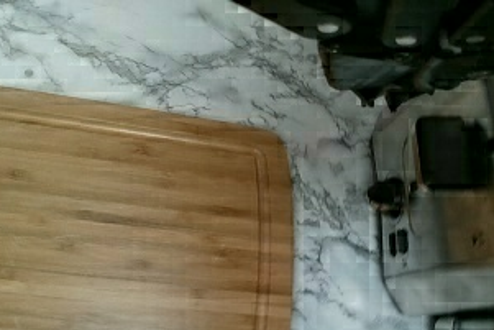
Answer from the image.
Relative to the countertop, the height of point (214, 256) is 2 centimeters.
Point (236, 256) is 2 centimeters above the countertop.
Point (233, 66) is 0 centimeters above the countertop.
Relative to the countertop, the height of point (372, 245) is 0 centimeters.
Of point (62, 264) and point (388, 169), point (388, 169) is higher.
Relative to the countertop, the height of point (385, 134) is 5 centimeters.
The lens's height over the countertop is 38 centimeters.
